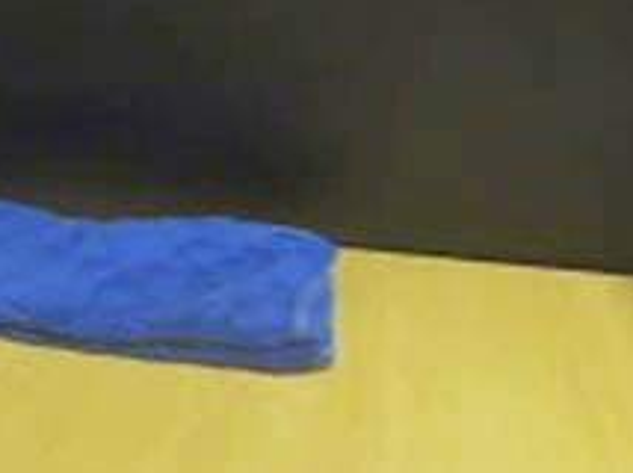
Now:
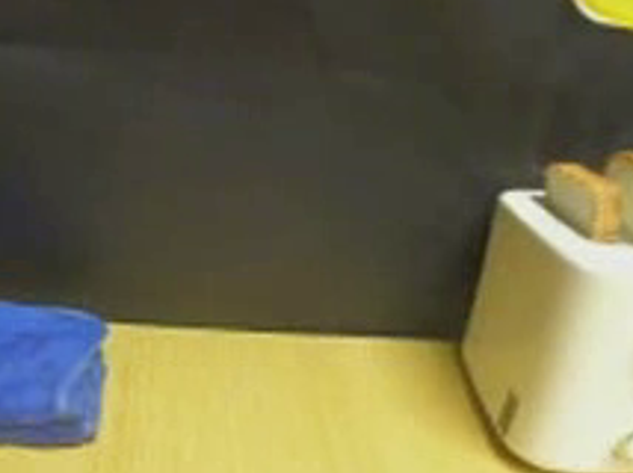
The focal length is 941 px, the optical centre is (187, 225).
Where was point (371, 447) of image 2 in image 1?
[624, 387]
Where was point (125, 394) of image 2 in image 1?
[357, 319]
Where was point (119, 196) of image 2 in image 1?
[362, 108]
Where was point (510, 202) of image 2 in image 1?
out of view
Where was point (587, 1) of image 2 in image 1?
out of view
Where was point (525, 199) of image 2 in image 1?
out of view
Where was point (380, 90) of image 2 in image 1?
out of view
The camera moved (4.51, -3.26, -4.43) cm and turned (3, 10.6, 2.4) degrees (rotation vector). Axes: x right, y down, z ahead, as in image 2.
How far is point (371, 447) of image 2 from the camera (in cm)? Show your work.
Match in image 1: (624, 387)
Lens distortion: too large to triangulate
Depth by eye ~ 54.8 cm
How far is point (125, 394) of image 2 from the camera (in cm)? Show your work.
Match in image 1: (357, 319)
Lens distortion: too large to triangulate
Depth by eye ~ 60.7 cm
